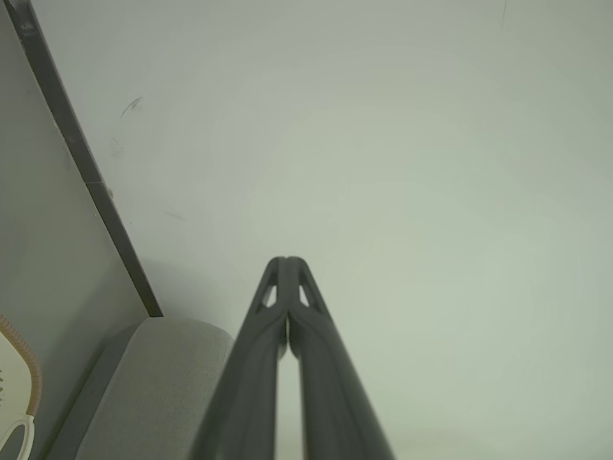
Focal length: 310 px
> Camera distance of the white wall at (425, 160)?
43.0 cm
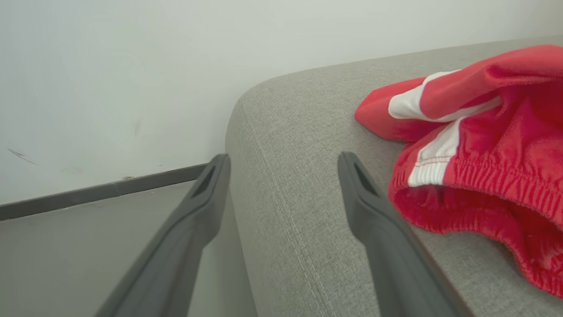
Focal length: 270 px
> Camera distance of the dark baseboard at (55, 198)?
71.4 cm
